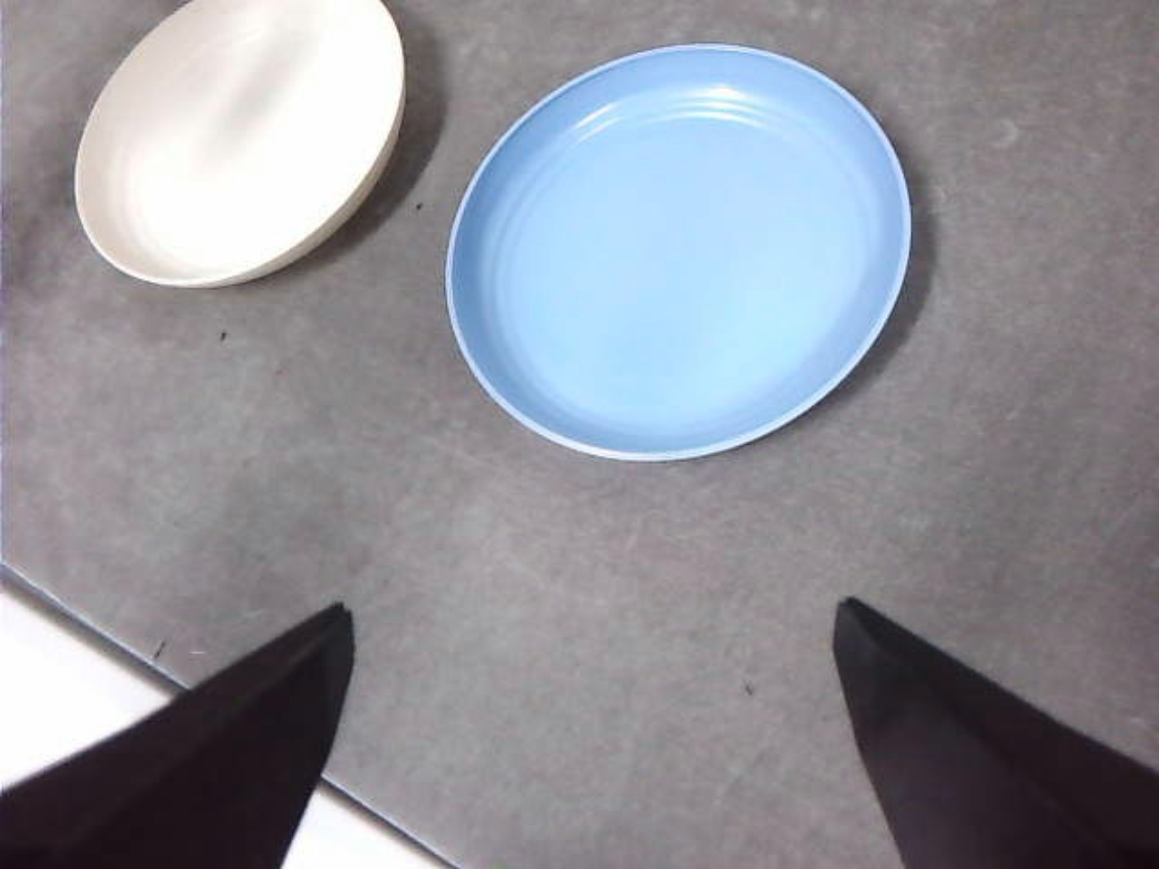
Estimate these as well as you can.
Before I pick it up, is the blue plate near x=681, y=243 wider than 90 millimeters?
Yes.

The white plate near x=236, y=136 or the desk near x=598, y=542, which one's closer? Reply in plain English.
The desk is in front.

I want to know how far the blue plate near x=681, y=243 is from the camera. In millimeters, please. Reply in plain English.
About 371 millimeters from the camera.

